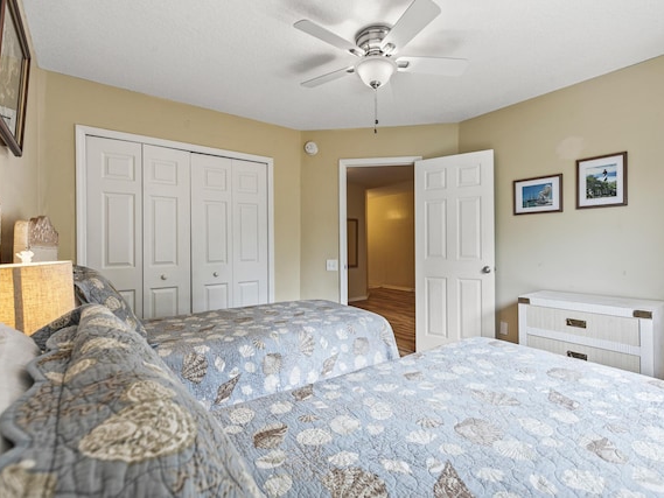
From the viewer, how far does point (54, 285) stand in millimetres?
1177

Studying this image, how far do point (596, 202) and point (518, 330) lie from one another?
1.21 m

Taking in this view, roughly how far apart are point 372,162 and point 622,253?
237 centimetres

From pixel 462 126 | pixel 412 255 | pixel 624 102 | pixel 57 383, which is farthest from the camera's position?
pixel 412 255

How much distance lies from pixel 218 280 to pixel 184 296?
347 mm

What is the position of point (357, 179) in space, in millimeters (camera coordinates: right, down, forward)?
(490, -1312, 6454)

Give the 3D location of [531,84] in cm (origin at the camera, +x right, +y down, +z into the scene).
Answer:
(161, -133, 274)

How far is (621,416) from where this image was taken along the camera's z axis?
99 cm

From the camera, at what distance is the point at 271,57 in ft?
7.77

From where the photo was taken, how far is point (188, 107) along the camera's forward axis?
3.23 m

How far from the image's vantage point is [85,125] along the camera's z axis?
2.75 meters

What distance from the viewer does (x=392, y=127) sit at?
3759 millimetres

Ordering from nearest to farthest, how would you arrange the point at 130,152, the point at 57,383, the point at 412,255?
the point at 57,383 < the point at 130,152 < the point at 412,255

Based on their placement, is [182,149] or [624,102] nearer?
[624,102]

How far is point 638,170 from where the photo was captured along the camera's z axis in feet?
7.90

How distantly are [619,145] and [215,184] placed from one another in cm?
341

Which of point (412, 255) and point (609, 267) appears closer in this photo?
point (609, 267)

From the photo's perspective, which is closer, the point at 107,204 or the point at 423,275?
the point at 107,204

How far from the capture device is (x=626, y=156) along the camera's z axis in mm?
2467

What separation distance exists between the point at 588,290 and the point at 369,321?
71.9 inches

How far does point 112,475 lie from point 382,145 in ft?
12.4

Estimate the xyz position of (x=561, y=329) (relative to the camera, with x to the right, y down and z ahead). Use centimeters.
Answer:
(167, 58, 245)

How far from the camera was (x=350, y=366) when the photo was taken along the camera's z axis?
2.12 meters
